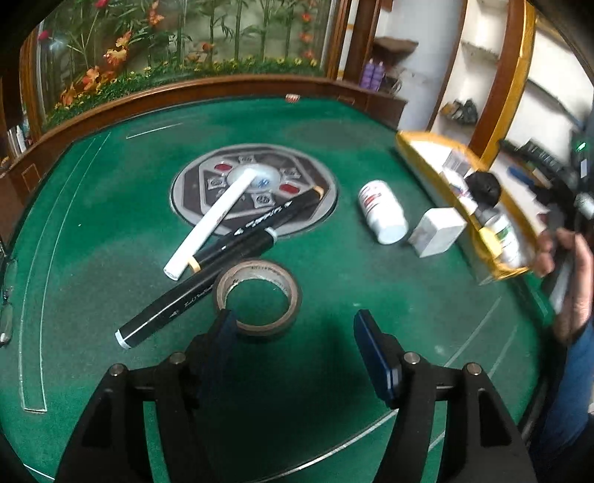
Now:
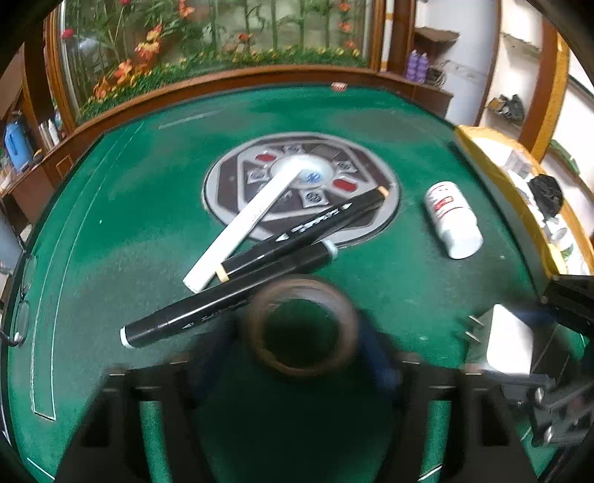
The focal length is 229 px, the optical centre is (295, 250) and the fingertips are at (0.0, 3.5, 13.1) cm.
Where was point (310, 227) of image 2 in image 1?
[260, 222]
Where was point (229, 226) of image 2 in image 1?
[197, 226]
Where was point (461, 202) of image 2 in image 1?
[388, 196]
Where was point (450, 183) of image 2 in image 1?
[380, 182]
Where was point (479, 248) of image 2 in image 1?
[405, 234]
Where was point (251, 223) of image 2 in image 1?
[215, 222]
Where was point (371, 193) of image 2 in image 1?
[309, 193]
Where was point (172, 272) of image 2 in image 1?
[149, 263]
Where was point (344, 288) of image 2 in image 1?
[288, 267]
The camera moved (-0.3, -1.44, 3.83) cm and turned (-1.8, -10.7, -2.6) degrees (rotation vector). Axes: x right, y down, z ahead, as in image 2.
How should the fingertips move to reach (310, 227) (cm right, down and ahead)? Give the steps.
Same point in image 1: (260, 222)
Lens distortion: small
Corrected for the turn = (260, 222) rotated by (1.8, 10.7, 2.6) degrees = (304, 214)
Shift in y = 214 − 227 = -13 px
Pixels from centre = 214 − 250 = -36 px
Depth = (focal length × move down − pixels from centre × move ahead) ÷ shift = (229 × (-1.44) − (-36) × 3.83) ÷ (-13) = (-329.76 − (-137.88)) ÷ (-13) = -191.88 ÷ (-13) = 14.8 cm
Right of the camera = (x − centre x) × depth ÷ focal length = (310 − 295) × 14.8 ÷ 229 = 1.0 cm
Down from the camera = (y − centre y) × depth ÷ focal length = (227 − 250) × 14.8 ÷ 229 = -1.5 cm
From the fingertips = (right, down, depth) − fingertips = (1.0, -1.5, 14.8) − (0.0, 3.5, 13.1) = (1.0, -5.0, 1.7) cm
Would closing now pinch that exact spot? no
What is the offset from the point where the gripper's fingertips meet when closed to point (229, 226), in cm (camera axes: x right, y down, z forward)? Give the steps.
Same point in image 1: (197, 226)
Lens distortion: too large to triangulate
Depth ≈ 15.2 cm
Right of the camera = (x − centre x) × depth ÷ focal length = (229 − 295) × 15.2 ÷ 229 = -4.4 cm
Down from the camera = (y − centre y) × depth ÷ focal length = (226 − 250) × 15.2 ÷ 229 = -1.6 cm
From the fingertips = (right, down, depth) − fingertips = (-4.4, -1.6, 15.2) − (0.0, 3.5, 13.1) = (-4.4, -5.1, 2.1) cm
Would closing now pinch that exact spot? no
